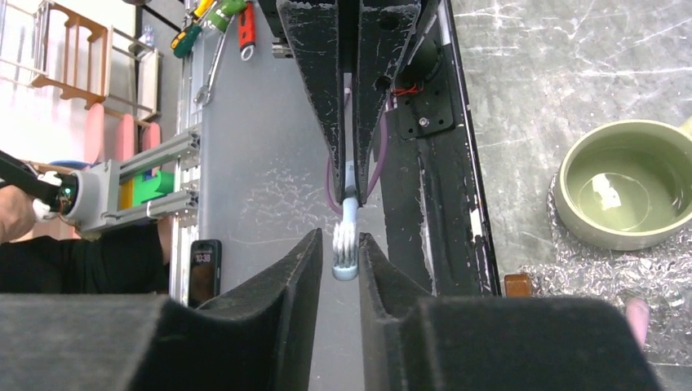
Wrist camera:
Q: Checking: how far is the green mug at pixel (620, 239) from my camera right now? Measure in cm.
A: 27.0 cm.
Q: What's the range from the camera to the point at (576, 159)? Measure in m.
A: 0.309 m.
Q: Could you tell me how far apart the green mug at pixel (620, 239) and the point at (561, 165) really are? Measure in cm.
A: 7.0 cm.
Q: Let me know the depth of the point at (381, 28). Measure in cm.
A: 13.3 cm.
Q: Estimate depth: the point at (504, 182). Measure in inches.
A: 15.5 in.
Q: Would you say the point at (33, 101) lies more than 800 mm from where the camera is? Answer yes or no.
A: Yes.
